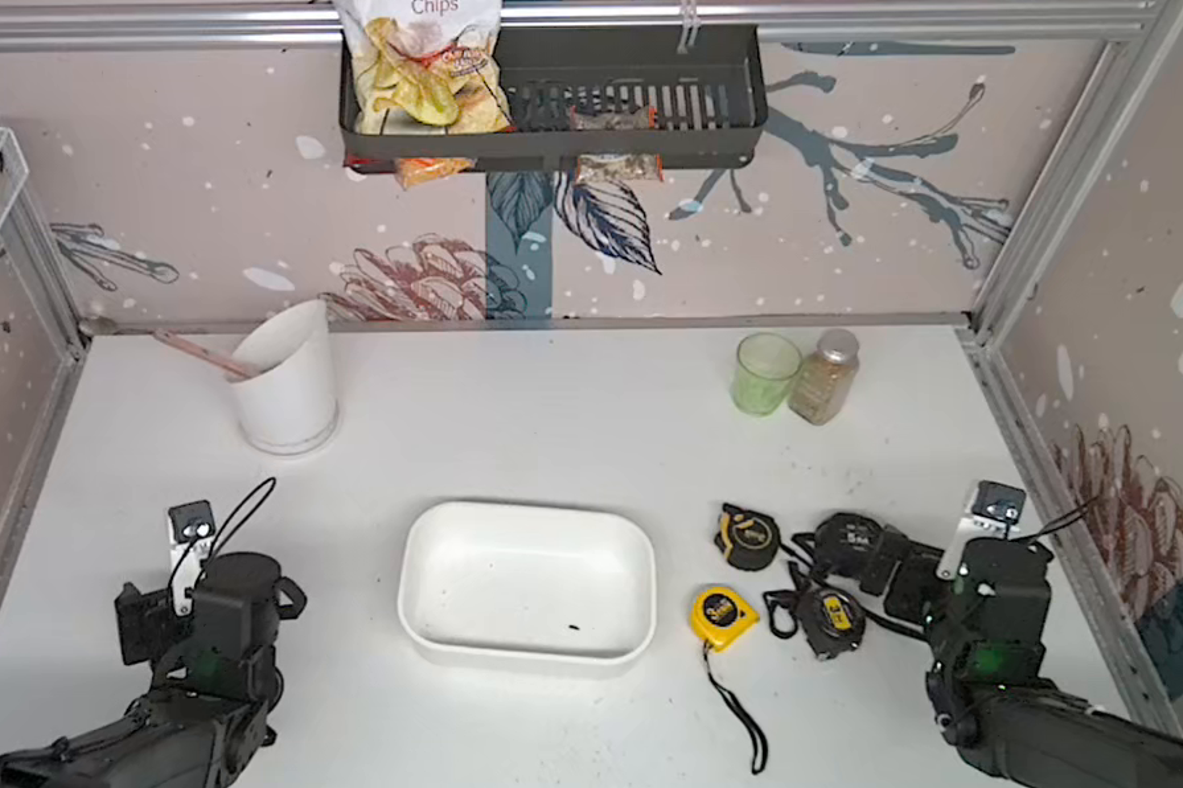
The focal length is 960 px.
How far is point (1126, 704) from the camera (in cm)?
92.4
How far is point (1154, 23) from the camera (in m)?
0.94
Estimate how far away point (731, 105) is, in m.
0.96
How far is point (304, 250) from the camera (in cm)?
120.8
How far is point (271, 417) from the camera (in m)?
1.10
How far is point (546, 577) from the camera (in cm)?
99.4
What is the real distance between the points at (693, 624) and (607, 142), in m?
0.48
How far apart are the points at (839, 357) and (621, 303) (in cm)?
29.8
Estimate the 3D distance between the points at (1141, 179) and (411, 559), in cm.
84.5
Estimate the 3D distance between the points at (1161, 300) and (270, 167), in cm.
95.8
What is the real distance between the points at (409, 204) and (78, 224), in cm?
40.1
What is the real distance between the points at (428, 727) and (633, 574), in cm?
25.3
